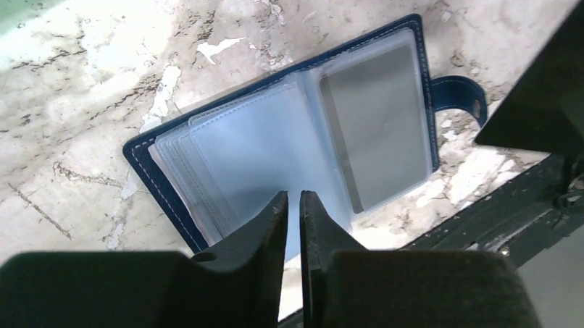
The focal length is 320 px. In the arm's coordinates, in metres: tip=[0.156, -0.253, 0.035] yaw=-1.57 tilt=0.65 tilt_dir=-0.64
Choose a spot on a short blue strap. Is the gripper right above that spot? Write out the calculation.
Short blue strap: at (457, 92)
Going straight down, the gripper lands at: (285, 186)
Error right in the picture: about 0.110 m
Error up in the picture: about 0.041 m
Picture right, in the arm's axes = (cos(yaw), sin(yaw)) = (cos(-1.57), sin(-1.57)) = (0.001, -1.000)
Picture up, in the arm's axes = (-sin(yaw), cos(yaw)) = (1.000, 0.001)
Move = error right * picture right + error up * picture up = 0.110 * (0.001, -1.000) + 0.041 * (1.000, 0.001) = (0.041, -0.110) m
Goal = tip + move = (0.156, -0.253) + (0.041, -0.110) = (0.197, -0.363) m
Length of the move = sqrt(0.041^2 + (-0.110)^2) = 0.117 m
Lined up (within 0.02 m)? 0.117 >= 0.02, so no
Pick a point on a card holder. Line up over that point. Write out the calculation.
Card holder: at (323, 130)
Going straight down, the gripper lands at: (285, 186)
Error right in the picture: about 0.021 m
Error up in the picture: about 0.027 m
Picture right, in the arm's axes = (cos(yaw), sin(yaw)) = (cos(-1.57), sin(-1.57)) = (0.001, -1.000)
Picture up, in the arm's axes = (-sin(yaw), cos(yaw)) = (1.000, 0.001)
Move = error right * picture right + error up * picture up = 0.021 * (0.001, -1.000) + 0.027 * (1.000, 0.001) = (0.027, -0.021) m
Goal = tip + move = (0.156, -0.253) + (0.027, -0.021) = (0.183, -0.274) m
Length of the move = sqrt(0.027^2 + (-0.021)^2) = 0.034 m
Lined up before moving (within 0.02 m)? 0.034 >= 0.02, so no
